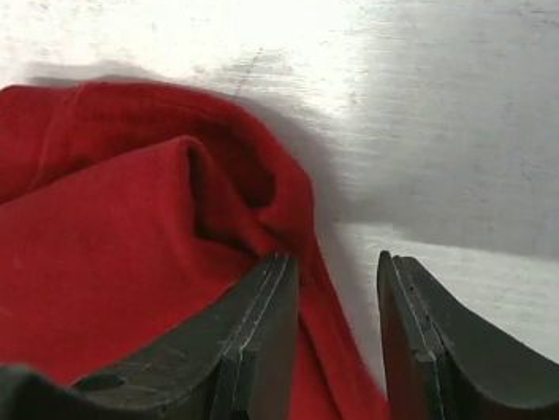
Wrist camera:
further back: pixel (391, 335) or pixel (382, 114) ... pixel (382, 114)
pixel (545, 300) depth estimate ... 15.5 cm
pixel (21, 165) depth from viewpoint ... 18.7 cm
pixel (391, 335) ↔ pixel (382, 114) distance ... 5.1 cm
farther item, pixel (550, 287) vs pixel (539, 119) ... pixel (550, 287)
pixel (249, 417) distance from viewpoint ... 8.0 cm
